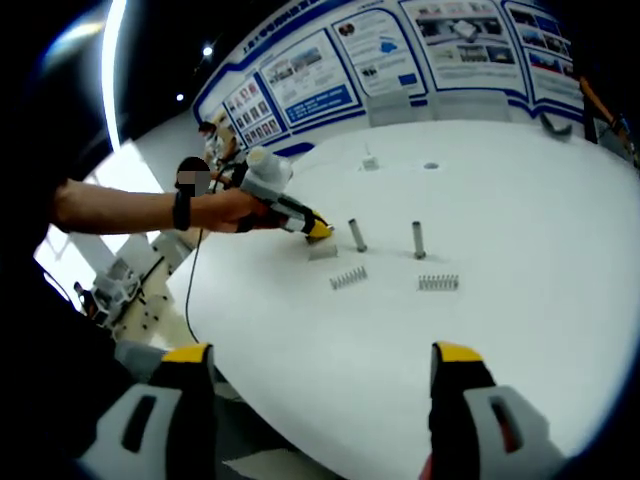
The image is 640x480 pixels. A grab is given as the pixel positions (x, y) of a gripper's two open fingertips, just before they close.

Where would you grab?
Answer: [[321, 289], [374, 264]]

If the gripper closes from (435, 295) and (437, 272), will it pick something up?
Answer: Yes

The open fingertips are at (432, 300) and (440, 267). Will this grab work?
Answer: Yes

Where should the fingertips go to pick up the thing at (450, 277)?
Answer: [[437, 294], [439, 272]]

